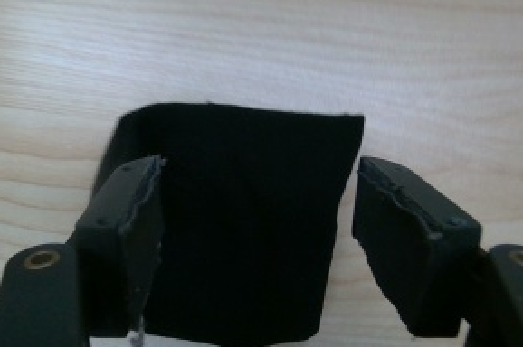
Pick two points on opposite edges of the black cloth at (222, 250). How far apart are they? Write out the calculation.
True size ≈ 9.6 cm
Edge pixels: (215, 342), (233, 107)
Size in pixels = √((233 - 215)² + (342 - 107)²) = 236 px
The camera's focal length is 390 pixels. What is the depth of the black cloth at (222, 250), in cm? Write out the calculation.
Depth = focal length · true size / size in pixels = 390 · 9.6 / 236 = 15.9 cm
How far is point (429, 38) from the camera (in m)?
0.16
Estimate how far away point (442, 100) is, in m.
0.16
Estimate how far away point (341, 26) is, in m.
0.16
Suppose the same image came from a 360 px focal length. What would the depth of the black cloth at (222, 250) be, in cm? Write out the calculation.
Depth = focal length · true size / size in pixels = 360 · 9.6 / 236 = 14.6 cm
